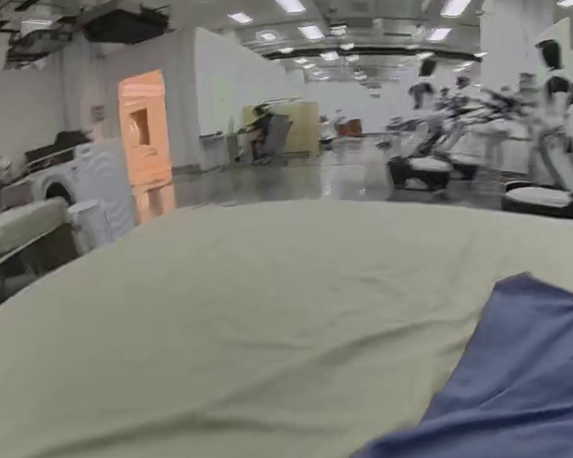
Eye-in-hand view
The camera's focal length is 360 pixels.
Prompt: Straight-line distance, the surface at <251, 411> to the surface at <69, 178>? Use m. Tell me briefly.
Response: ~2.58 meters

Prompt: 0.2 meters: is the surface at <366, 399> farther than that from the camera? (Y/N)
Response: Y

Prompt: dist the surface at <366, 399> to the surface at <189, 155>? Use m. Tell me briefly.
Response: Estimated: 7.44 meters.

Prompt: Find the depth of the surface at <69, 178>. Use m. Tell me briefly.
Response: That's 2.31 meters.

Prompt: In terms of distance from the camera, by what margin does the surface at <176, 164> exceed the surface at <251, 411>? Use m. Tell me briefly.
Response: 7.06 meters more distance.

